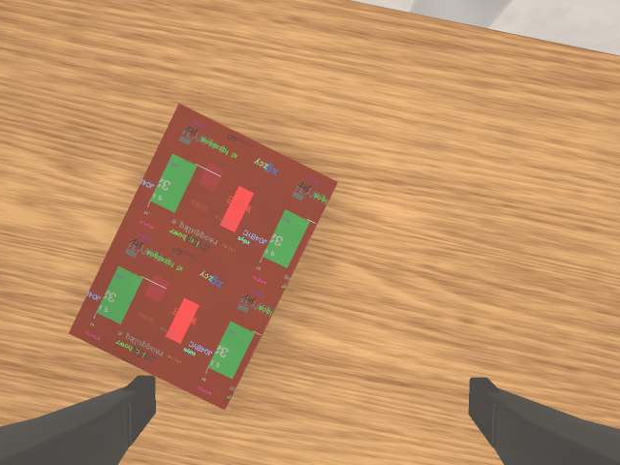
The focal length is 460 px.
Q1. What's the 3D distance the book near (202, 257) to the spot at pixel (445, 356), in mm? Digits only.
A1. 219

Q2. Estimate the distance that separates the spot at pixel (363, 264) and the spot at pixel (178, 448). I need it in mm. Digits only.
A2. 225

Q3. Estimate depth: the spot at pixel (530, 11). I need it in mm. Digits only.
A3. 851

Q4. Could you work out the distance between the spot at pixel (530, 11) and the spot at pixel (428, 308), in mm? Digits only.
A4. 737

